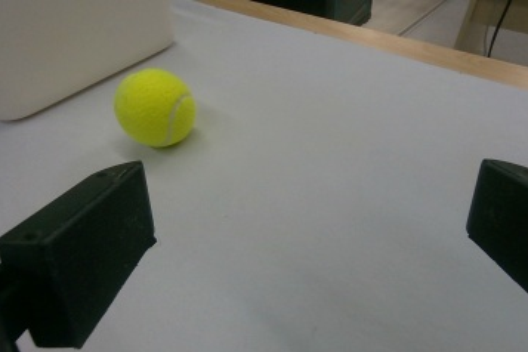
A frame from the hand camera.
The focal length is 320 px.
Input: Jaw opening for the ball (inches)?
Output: 2.5 inches, roughly.
